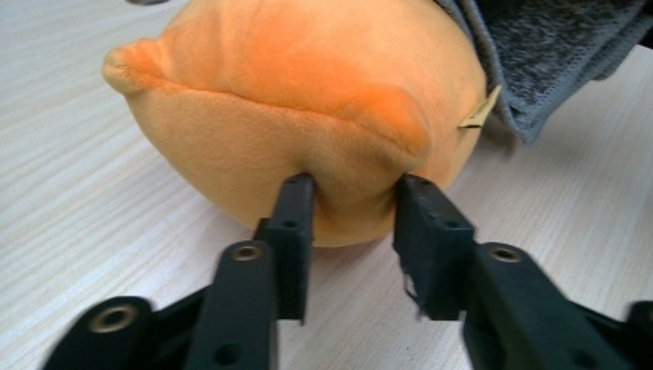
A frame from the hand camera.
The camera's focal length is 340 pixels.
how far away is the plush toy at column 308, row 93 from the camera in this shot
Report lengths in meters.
~0.108 m
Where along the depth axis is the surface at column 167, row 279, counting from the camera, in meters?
~0.150 m
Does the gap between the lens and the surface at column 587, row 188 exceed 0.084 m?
yes
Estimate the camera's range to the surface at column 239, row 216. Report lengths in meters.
~0.128 m
